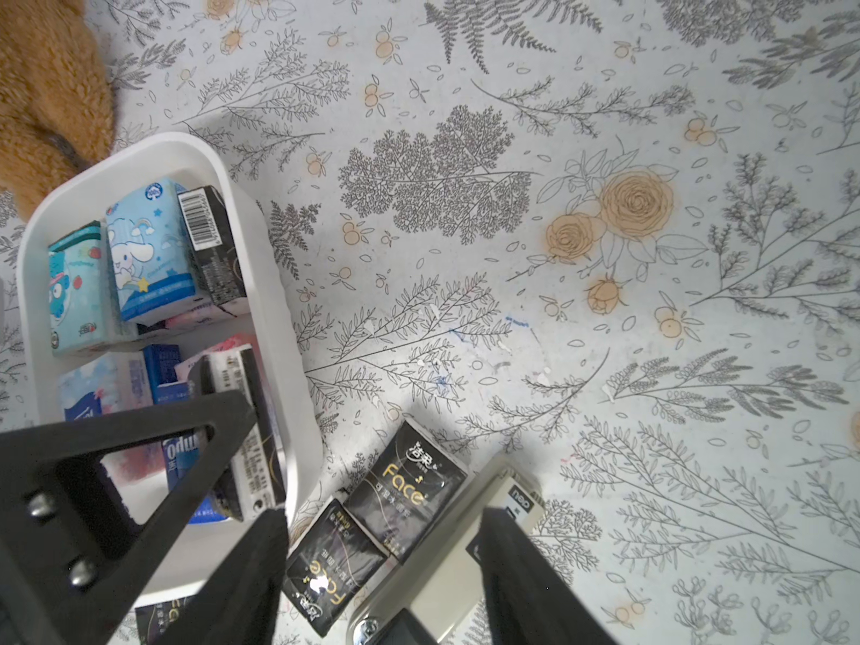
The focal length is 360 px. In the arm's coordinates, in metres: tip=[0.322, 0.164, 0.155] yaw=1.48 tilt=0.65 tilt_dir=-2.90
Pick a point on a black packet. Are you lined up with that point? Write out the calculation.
Black packet: at (404, 493)
Where the gripper would land if lowered vertically: (434, 448)
Gap right in the picture ≈ -0.018 m
Gap up in the picture ≈ -0.025 m
Picture right, in the arm's axes = (cos(yaw), sin(yaw)) = (cos(1.48), sin(1.48)) = (0.091, 0.996)
Picture up, in the arm's axes = (-sin(yaw), cos(yaw)) = (-0.996, 0.091)
Move = gap right × picture right + gap up × picture up = -0.018 × (0.091, 0.996) + (-0.025) × (-0.996, 0.091) = (0.023, -0.020) m
New position = tip + move = (0.322, 0.164) + (0.023, -0.020) = (0.345, 0.144) m
Length of the move = √(0.023² + (-0.020)²) = 0.030 m
Lined up (within 0.02 m)? 0.030 ≥ 0.02, so no
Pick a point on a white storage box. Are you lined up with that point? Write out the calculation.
White storage box: at (174, 155)
Where the gripper would land if lowered vertically: (434, 448)
Gap right in the picture ≈ -0.157 m
Gap up in the picture ≈ 0.164 m
Picture right, in the arm's axes = (cos(yaw), sin(yaw)) = (cos(1.48), sin(1.48)) = (0.091, 0.996)
Picture up, in the arm's axes = (-sin(yaw), cos(yaw)) = (-0.996, 0.091)
Move = gap right × picture right + gap up × picture up = -0.157 × (0.091, 0.996) + 0.164 × (-0.996, 0.091) = (-0.178, -0.141) m
New position = tip + move = (0.322, 0.164) + (-0.178, -0.141) = (0.144, 0.023) m
Length of the move = √((-0.178)² + (-0.141)²) = 0.227 m
Lined up (within 0.02 m)? 0.227 ≥ 0.02, so no
